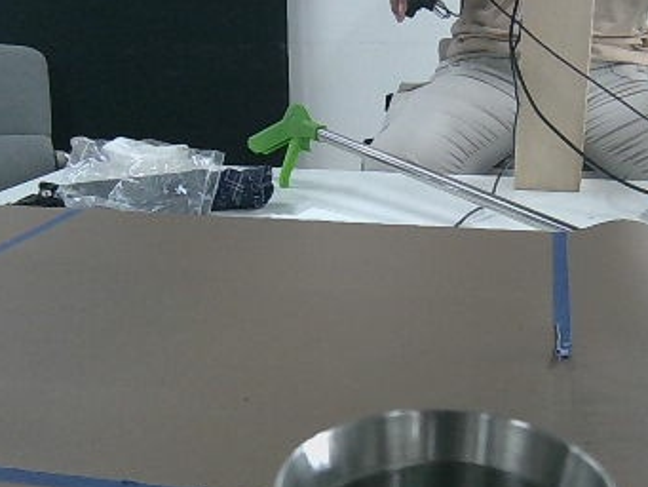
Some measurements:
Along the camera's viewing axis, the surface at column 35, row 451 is 37 cm out.
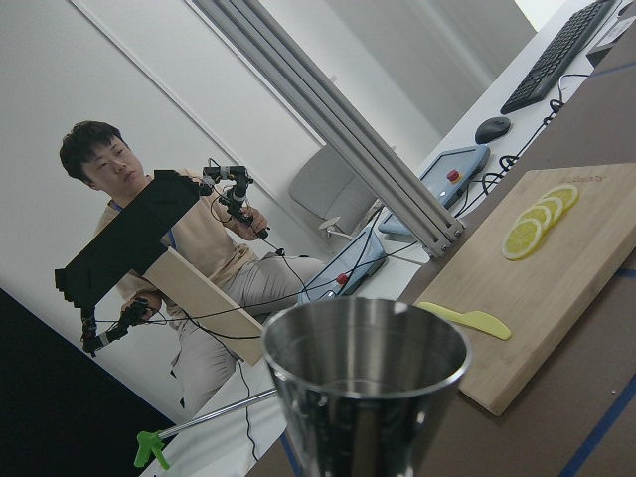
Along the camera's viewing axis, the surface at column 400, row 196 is 70 cm out.
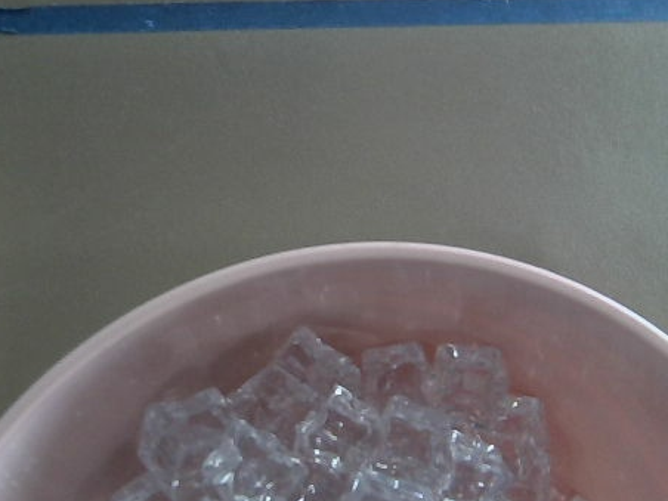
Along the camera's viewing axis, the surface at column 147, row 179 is 24 cm out.
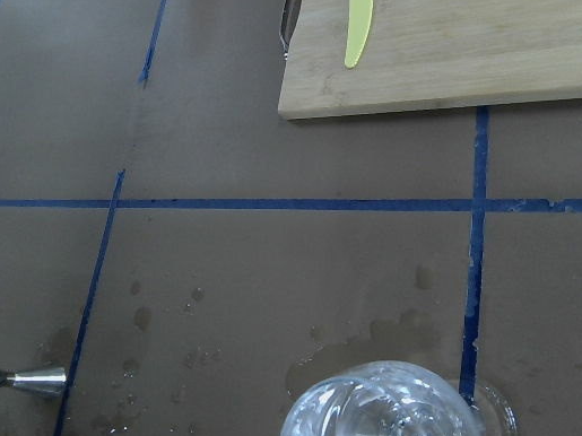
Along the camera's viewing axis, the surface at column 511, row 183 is 39 cm out.
